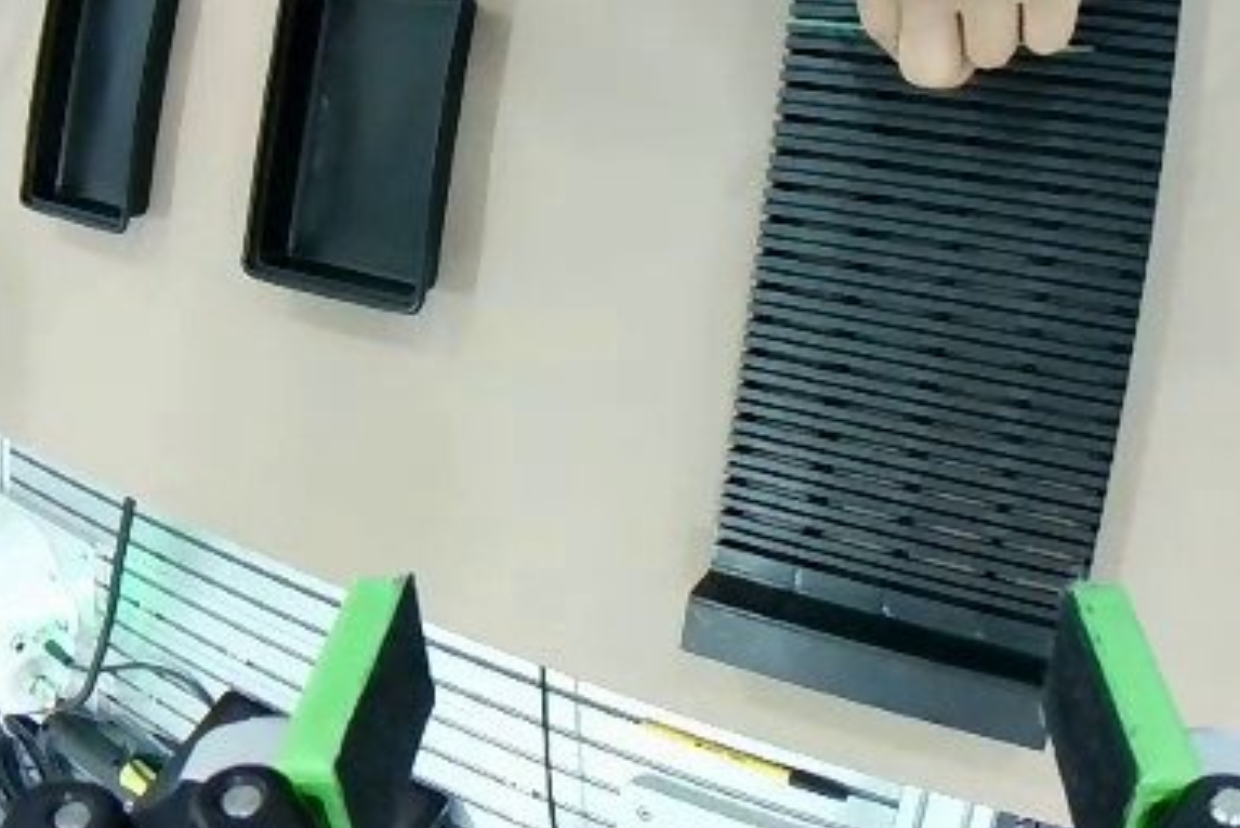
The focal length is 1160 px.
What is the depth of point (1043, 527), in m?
0.494
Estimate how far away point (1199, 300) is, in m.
0.484
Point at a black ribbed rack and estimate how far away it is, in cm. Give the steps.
Location: (955, 238)
Edge pixels: (773, 159), (1153, 212)
Size in pixels = sqrt((1153 - 773)^2 + (212 - 159)^2) = 384 px
True size ≈ 17.6 cm
Distance = focal length * true size / size in pixels = 1160 * 17.6 / 384 = 53.2 cm
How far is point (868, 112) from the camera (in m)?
0.525
